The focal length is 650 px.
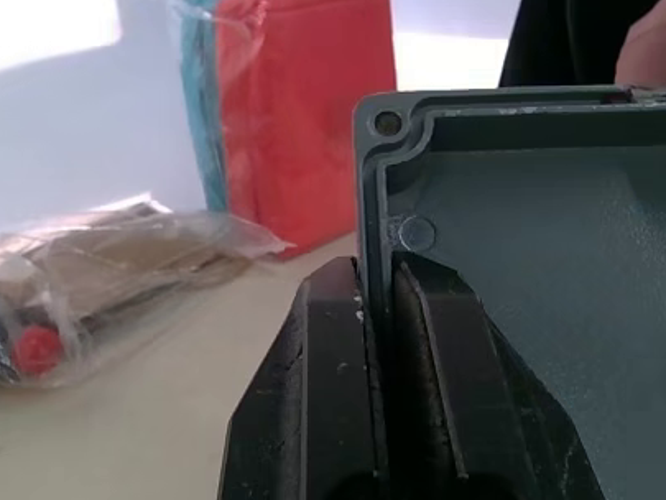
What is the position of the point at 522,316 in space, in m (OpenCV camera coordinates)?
(0.030, 0.011, 0.104)

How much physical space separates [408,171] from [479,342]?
0.04 metres

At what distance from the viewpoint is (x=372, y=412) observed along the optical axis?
0.06 metres

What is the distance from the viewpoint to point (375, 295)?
3.48 inches

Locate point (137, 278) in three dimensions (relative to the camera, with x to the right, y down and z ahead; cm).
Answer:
(-15.3, 2.2, 50.2)

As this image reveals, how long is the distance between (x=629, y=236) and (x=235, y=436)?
0.07 meters

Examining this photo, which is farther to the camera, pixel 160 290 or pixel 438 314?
pixel 160 290

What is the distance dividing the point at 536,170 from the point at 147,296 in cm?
43.1

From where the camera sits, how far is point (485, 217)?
106mm

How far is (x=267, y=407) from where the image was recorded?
2.58 inches

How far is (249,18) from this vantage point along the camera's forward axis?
51.2 centimetres

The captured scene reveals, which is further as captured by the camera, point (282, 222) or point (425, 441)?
point (282, 222)

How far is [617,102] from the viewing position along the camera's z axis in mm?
97

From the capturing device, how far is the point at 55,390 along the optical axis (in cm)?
40.7

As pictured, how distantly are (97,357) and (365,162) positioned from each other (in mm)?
388

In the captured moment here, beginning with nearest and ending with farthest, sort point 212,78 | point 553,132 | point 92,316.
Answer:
1. point 553,132
2. point 92,316
3. point 212,78

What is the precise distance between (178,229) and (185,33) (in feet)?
0.56

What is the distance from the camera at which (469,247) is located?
10.5cm

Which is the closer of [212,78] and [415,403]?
[415,403]

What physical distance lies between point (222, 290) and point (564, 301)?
1.416 feet

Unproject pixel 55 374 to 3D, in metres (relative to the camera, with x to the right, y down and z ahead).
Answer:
(-0.179, 0.080, 0.413)

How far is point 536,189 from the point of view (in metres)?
0.11

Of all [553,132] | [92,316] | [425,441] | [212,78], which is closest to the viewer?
[425,441]
